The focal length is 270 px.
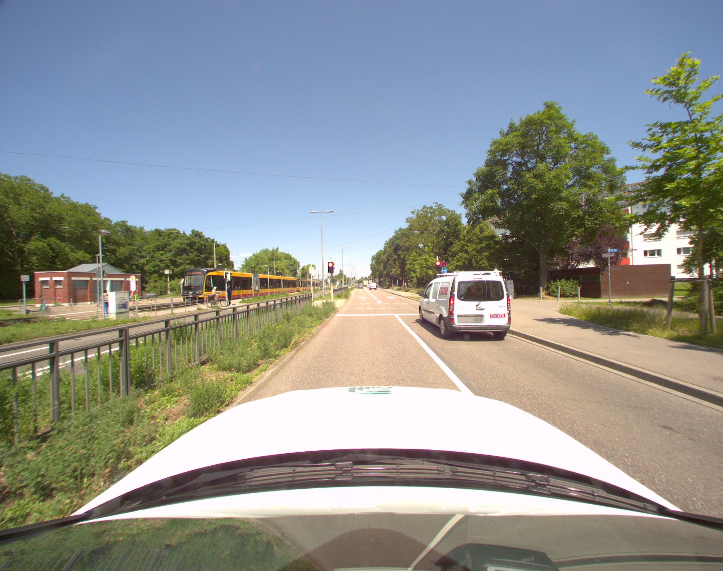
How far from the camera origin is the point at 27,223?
45993mm

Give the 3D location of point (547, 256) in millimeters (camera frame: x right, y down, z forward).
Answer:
(13256, -2007, 19798)

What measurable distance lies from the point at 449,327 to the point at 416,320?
3.90 meters

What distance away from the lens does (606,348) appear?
18.2 ft

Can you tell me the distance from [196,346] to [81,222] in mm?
73026

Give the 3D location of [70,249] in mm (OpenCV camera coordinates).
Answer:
(-57698, -6644, 52687)

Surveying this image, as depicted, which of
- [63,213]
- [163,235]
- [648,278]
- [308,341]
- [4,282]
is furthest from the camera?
[163,235]

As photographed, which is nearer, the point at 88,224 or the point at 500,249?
the point at 500,249

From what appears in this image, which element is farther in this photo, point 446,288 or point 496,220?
point 496,220

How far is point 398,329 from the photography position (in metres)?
8.87

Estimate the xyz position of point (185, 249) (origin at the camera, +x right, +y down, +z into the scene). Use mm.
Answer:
(-40929, -7756, 61120)

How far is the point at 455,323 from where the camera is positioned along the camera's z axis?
703 cm

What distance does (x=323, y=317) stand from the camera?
1069cm

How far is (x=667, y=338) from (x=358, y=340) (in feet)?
23.0

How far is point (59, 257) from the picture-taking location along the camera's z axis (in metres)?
51.8

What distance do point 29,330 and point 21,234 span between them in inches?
2360

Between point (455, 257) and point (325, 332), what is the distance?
4075 centimetres

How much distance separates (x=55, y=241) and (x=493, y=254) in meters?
72.2

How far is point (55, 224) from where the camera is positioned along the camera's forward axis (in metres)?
52.3

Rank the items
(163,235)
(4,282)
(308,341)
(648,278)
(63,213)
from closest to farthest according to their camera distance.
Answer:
(308,341)
(648,278)
(4,282)
(63,213)
(163,235)

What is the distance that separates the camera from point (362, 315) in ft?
43.5

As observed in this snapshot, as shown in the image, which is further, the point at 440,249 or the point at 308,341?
the point at 440,249

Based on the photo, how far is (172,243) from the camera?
61029mm
